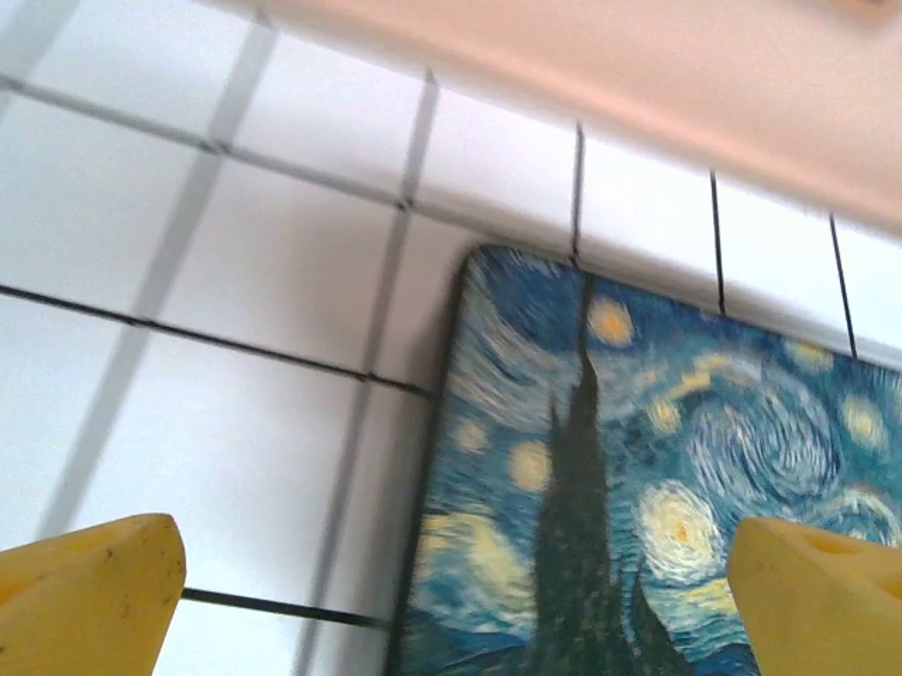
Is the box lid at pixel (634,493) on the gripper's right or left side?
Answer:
right
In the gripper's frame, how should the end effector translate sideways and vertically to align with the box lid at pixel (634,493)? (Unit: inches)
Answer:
2.3 inches right; 2.0 inches down
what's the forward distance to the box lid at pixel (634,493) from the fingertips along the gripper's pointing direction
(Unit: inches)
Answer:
about 2.8 inches
